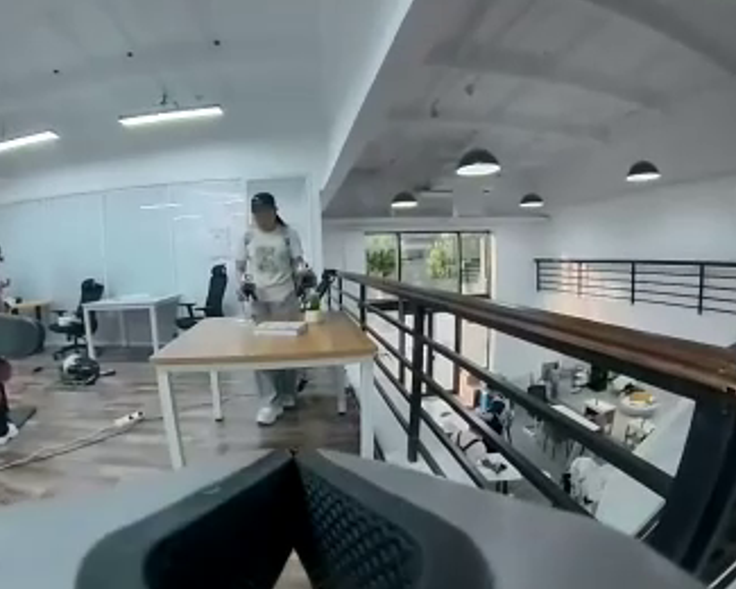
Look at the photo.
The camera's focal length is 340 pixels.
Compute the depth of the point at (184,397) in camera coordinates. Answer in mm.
2637
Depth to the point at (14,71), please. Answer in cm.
232.8
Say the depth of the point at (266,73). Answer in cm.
381.9
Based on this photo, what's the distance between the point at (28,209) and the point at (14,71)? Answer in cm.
228.5
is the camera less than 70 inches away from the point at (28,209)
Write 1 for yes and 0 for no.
0
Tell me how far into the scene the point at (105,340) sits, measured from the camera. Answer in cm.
416.7
